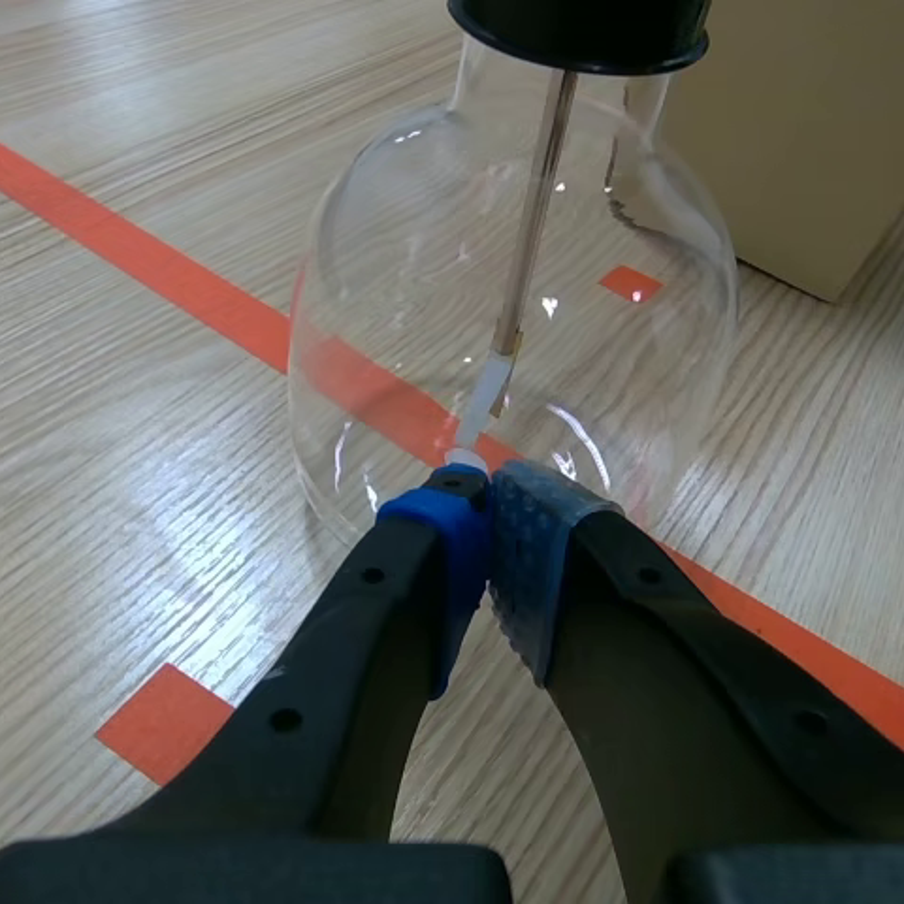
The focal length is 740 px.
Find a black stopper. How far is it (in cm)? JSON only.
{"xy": [582, 36], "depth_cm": 10.0}
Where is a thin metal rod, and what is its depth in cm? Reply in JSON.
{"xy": [562, 89], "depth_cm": 10.6}
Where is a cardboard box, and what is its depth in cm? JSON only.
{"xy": [816, 113], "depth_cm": 24.3}
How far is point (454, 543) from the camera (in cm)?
10.2
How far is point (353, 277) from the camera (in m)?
0.14
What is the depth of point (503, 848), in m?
0.14
